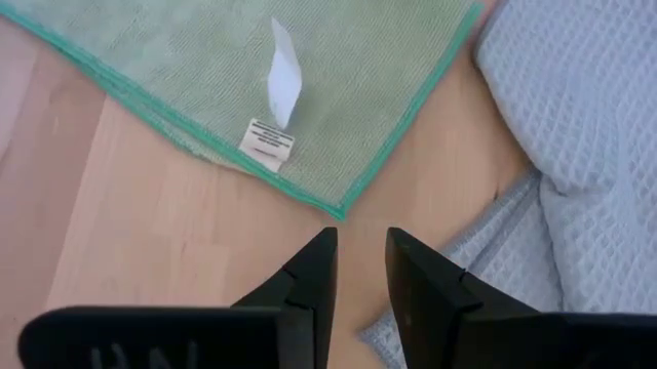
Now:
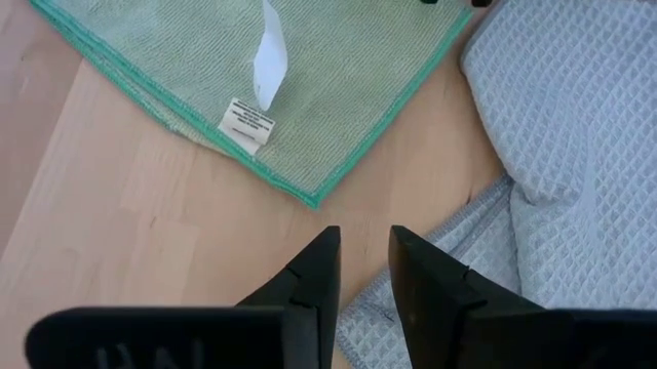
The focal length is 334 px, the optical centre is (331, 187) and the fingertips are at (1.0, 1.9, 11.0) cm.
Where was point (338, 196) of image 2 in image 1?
[362, 206]
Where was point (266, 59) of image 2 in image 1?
[280, 76]
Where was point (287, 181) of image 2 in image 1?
[312, 195]
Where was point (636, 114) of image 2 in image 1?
out of view
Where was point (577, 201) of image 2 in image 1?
[612, 188]
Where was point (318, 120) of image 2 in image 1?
[336, 131]
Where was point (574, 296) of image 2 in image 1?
[620, 287]
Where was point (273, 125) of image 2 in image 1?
[293, 141]
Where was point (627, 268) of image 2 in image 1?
out of view
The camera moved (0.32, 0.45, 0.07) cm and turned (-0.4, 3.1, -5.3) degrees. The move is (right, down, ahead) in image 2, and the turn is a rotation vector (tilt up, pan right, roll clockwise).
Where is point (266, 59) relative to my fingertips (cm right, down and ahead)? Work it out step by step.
Same point in image 1: (280, 76)
Lens distortion: small
With the camera's turn undone = (280, 76) rotated by (0.4, -3.1, 5.3) degrees = (272, 67)
Parallax in y = 67 - 59 = 8 px, too small to triangulate
Depth by eye ≈ 18.4 cm
Right of the camera = (x - centre x) * depth / focal length = (266 - 331) * 18.4 / 334 = -3.6 cm
Down from the camera = (y - centre y) * depth / focal length = (59 - 187) * 18.4 / 334 = -7.1 cm
From the fingertips = (right, down, depth) - fingertips = (-3.6, -7.1, 18.4) - (1.0, 1.9, 11.0) = (-4.6, -9.0, 7.4) cm
Between the fingers? no
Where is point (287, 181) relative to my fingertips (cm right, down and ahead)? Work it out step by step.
Same point in image 1: (312, 195)
Lens distortion: small
With the camera's turn undone = (312, 195) rotated by (0.4, -3.1, 5.3) degrees = (293, 190)
Parallax in y = 190 - 181 = 9 px, too small to triangulate
Depth by eye ≈ 18.4 cm
Right of the camera = (x - centre x) * depth / focal length = (287 - 331) * 18.4 / 334 = -2.4 cm
Down from the camera = (y - centre y) * depth / focal length = (181 - 187) * 18.4 / 334 = -0.3 cm
From the fingertips = (right, down, depth) - fingertips = (-2.4, -0.3, 18.4) - (1.0, 1.9, 11.0) = (-3.4, -2.2, 7.4) cm
Between the fingers? no
